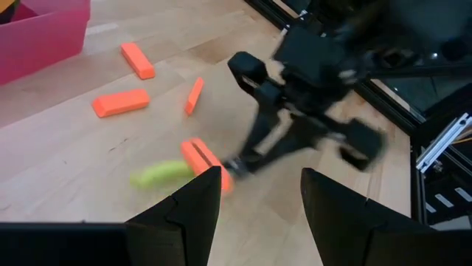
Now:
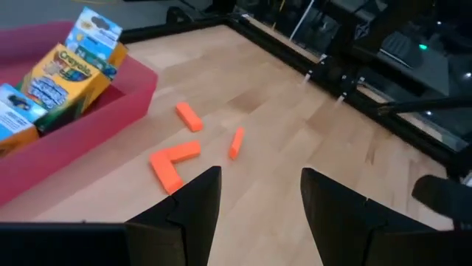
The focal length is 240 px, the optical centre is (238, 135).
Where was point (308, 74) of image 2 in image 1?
[285, 28]
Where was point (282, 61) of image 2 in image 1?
[258, 11]
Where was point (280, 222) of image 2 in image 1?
[239, 187]
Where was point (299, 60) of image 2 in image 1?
[276, 12]
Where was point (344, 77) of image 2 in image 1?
[323, 35]
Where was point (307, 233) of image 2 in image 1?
[267, 199]
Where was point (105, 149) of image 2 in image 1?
[15, 91]
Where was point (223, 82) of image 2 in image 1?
[186, 25]
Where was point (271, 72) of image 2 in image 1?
[243, 22]
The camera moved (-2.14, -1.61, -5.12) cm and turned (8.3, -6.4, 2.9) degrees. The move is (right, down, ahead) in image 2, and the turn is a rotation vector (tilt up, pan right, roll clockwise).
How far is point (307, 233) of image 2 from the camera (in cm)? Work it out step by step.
Same point in image 1: (267, 199)
Lens distortion: small
Without the rotation = (267, 199) rotated by (-8.3, 6.4, -2.9) degrees = (301, 237)
Shift in x = 301 − 307 = -6 px, too small to triangulate
Depth by eye ≈ 33.1 cm
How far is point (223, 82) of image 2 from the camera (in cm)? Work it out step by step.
Same point in image 1: (186, 25)
Lens distortion: small
Without the rotation = (186, 25) rotated by (-8.3, 6.4, -2.9) degrees = (211, 68)
Shift in y = 68 − 82 = -14 px
Pixels from centre = 68 − 135 = -67 px
Depth = (focal length × move down − pixels from centre × move ahead) / shift = (240 × (-1.61) − (-67) × (-5.12)) / (-14) = (-386.4 − 343.04) / (-14) = -729.44 / (-14) = 52.1 cm
